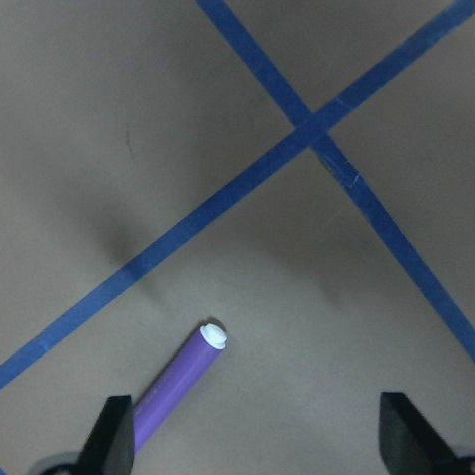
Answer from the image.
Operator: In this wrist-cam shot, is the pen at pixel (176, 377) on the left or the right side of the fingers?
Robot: left
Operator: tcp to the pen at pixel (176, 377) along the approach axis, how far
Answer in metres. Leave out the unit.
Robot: 0.065
